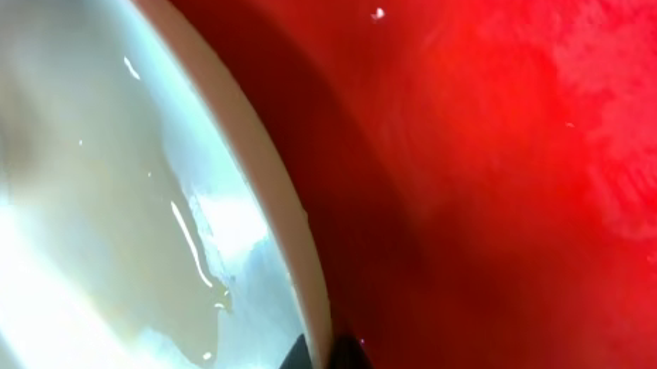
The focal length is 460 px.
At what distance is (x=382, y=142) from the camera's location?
3.31 inches

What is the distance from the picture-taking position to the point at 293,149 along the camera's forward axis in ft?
0.309

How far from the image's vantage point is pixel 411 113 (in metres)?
0.080

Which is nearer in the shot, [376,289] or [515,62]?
[515,62]

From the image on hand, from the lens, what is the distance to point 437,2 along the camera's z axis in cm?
7.2

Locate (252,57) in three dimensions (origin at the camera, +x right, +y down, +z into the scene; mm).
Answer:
(-15, -26, 92)

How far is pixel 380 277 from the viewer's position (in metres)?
0.093

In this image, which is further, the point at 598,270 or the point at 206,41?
the point at 206,41

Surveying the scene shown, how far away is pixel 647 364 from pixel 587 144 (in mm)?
37

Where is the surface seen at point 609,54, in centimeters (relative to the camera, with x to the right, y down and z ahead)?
(3.9, -1.8, 6.3)

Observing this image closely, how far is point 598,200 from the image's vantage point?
2.72 inches

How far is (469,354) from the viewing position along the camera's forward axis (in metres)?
0.088

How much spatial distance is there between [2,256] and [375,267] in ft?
0.442

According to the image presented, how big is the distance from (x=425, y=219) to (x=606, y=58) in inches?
1.50

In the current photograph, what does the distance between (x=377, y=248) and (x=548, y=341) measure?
3.4cm

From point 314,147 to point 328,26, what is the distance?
2.3 centimetres

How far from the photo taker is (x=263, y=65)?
0.301ft

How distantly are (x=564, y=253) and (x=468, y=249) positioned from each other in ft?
0.051

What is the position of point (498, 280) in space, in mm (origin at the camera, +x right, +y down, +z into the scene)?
(30, 17, 81)

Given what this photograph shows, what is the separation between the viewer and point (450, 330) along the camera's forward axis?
0.291 ft
